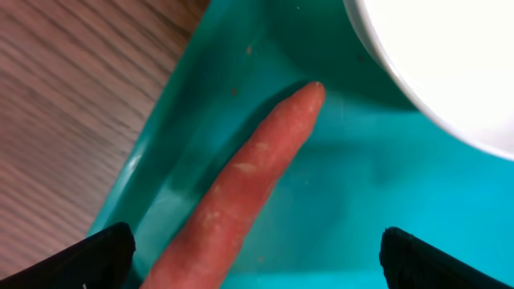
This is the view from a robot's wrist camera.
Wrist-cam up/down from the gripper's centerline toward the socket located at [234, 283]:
not found
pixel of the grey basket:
grey basket not found
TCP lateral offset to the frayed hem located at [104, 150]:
not in this picture
